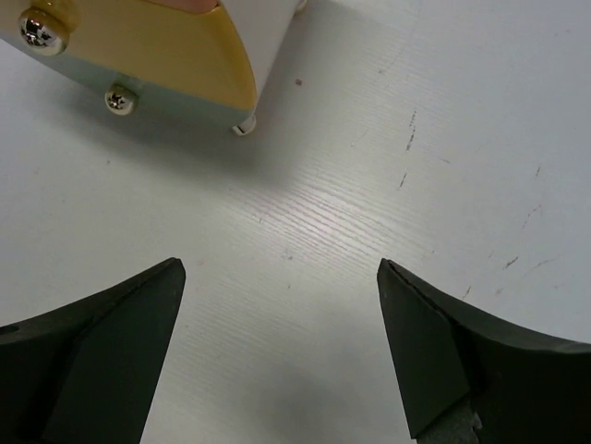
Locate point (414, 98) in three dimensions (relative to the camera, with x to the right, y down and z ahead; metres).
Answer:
(0.102, -0.112, 0.312)

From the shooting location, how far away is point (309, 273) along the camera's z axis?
296mm

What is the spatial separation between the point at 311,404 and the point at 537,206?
0.239 meters

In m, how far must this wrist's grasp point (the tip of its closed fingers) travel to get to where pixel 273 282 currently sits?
0.151

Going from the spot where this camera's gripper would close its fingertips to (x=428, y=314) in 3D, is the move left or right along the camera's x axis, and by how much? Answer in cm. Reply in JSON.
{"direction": "right", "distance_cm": 4.2}

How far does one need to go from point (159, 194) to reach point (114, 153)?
61 millimetres

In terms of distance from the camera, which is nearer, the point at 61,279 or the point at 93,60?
the point at 93,60

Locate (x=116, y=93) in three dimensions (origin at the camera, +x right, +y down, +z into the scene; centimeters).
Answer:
(-13.4, -10.0, 26.7)

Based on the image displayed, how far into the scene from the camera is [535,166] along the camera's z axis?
0.962 feet

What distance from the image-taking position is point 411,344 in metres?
0.110

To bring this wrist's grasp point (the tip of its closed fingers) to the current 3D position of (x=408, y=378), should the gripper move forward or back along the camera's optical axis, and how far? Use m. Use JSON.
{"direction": "back", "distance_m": 0.037}

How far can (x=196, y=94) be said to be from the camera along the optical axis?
235mm

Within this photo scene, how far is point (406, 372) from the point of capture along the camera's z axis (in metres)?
0.115

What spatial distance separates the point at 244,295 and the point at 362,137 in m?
0.167

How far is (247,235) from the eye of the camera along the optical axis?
0.305 meters

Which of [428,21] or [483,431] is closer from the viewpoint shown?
[483,431]

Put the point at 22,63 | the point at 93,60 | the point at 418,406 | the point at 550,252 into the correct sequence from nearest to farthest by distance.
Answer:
the point at 418,406 → the point at 93,60 → the point at 550,252 → the point at 22,63

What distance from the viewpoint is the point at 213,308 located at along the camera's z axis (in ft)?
0.979

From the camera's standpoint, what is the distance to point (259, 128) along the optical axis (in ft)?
1.049

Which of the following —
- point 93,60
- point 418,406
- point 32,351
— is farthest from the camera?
point 93,60

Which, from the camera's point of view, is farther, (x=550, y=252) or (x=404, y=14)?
(x=404, y=14)

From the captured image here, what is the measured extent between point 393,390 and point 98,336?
24.7 cm

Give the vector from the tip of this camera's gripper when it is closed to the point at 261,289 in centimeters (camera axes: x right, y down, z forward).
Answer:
(-2.2, 3.4, 14.8)

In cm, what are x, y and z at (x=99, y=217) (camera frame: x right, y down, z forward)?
(-17.5, -0.9, 32.0)

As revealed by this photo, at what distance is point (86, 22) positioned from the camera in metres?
0.188

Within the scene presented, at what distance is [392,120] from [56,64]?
0.890 feet

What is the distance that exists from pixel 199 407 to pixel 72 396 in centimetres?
23.9
